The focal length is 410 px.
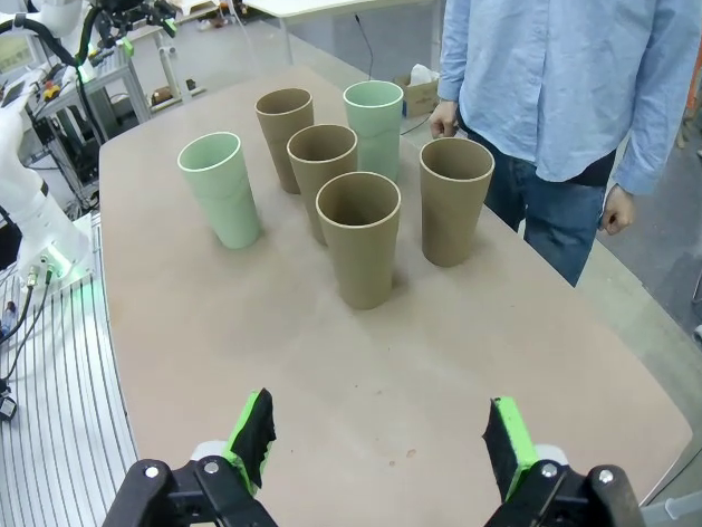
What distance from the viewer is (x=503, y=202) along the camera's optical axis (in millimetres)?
812

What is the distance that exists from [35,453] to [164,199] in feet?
1.78

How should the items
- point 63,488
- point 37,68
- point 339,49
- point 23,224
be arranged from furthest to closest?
point 339,49 > point 37,68 > point 23,224 > point 63,488

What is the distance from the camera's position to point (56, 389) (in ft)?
1.96

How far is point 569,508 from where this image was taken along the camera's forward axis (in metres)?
0.08

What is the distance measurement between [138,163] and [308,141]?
49.8 centimetres

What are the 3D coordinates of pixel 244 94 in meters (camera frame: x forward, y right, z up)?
(0.924, -0.265, 0.422)

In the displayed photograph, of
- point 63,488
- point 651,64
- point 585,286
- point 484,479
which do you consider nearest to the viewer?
point 484,479

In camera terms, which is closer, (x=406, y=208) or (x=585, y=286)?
(x=406, y=208)

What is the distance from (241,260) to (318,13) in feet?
4.71

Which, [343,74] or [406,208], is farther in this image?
[343,74]

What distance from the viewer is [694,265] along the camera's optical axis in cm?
147.1

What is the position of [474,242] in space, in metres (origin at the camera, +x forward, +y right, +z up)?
(0.558, 0.177, 0.030)

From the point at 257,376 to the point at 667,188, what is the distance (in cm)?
244.8

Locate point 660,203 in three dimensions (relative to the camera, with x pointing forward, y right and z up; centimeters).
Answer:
(173.7, 168.9, 33.9)

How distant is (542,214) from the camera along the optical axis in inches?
27.89

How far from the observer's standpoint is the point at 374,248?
0.41 meters

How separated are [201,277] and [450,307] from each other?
352 mm

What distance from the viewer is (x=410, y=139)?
2286 mm

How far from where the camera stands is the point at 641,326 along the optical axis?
4.366 ft

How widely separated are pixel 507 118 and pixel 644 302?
4.318ft

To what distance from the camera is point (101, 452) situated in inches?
20.53
